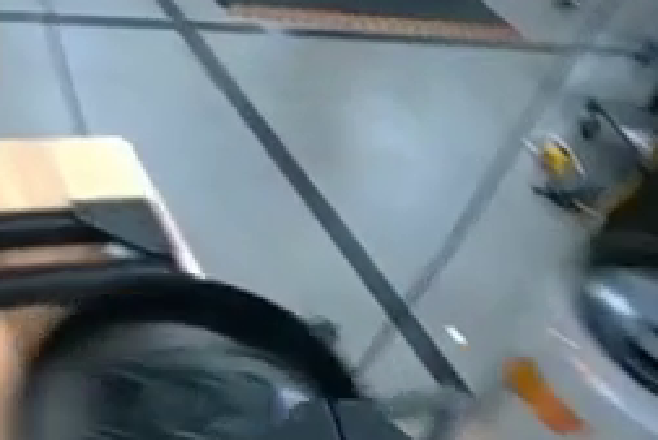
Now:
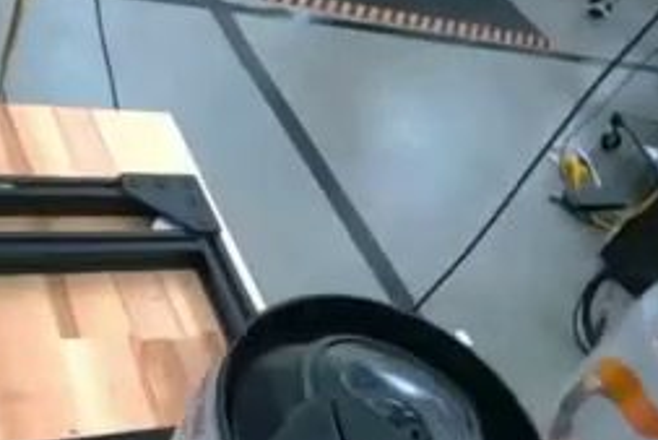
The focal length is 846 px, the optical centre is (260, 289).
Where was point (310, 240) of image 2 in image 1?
[295, 251]
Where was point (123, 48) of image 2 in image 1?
[90, 75]
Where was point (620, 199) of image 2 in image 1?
[603, 184]
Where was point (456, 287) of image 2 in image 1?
[444, 286]
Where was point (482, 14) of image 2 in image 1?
[451, 12]
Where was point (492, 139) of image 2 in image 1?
[470, 135]
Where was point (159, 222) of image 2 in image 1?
[114, 247]
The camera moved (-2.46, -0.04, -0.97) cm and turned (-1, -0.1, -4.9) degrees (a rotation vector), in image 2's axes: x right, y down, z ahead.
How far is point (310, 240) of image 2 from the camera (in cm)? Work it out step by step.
Match in image 1: (295, 251)
Lens distortion: small
Corrected for the turn = (295, 251) rotated by (1, 0.1, 4.9) degrees = (300, 239)
Disparity in x = 300 - 310 = -10 px
Pixels from centre = 300 - 260 = 40 px
Depth = (focal length × move right - pixels from centre × move ahead) / disparity = (846 × (-2.46) - 40 × (-0.97)) / (-10) = (-2081.16 - (-38.8)) / (-10) = -2042.36 / (-10) = 204.2 cm
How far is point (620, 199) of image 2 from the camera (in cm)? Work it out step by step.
Match in image 1: (603, 184)
Lens distortion: small
Corrected for the turn = (603, 184) rotated by (1, 0.1, 4.9) degrees = (614, 199)
Disparity in x = 614 - 620 = -6 px, too small to triangulate
Estimated depth ≈ 265.9 cm
